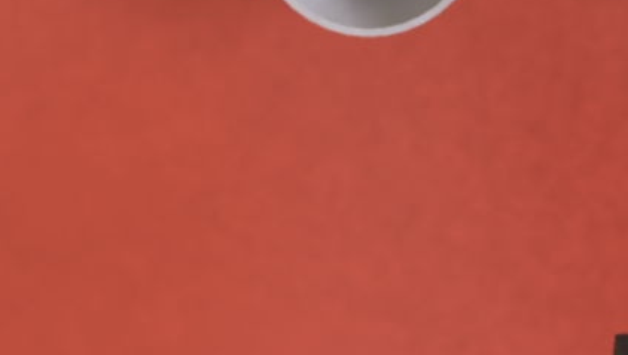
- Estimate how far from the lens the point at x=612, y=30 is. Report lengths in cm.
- 43.2 centimeters
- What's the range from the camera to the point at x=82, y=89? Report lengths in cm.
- 45.8 centimeters
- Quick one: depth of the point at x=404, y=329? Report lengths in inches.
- 20.0 inches
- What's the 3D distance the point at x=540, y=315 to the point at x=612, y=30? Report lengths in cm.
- 16.3 centimeters
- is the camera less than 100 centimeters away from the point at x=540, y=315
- Yes
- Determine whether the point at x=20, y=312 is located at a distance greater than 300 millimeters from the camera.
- Yes
